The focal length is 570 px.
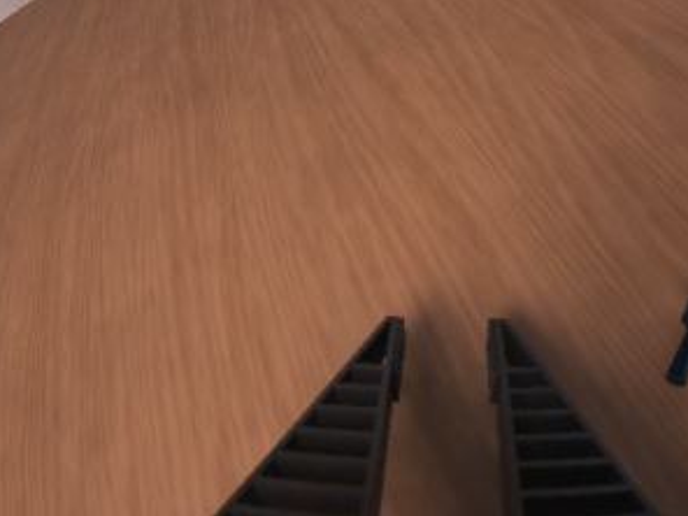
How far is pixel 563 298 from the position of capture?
151mm

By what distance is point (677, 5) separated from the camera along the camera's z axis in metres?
0.201

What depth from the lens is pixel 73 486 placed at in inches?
6.84

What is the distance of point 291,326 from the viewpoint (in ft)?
0.591

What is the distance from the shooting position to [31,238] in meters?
0.268

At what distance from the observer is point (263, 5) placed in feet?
1.066

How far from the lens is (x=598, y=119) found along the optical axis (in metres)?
0.182
